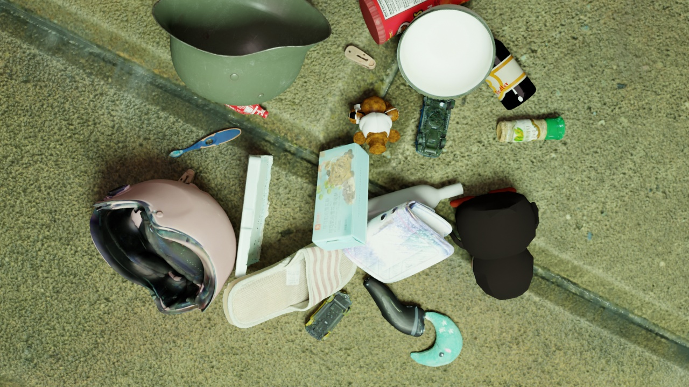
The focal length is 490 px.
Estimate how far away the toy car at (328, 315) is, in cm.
91.0
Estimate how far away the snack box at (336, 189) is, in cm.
82.2
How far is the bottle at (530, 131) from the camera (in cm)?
87.0
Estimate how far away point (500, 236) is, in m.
0.773
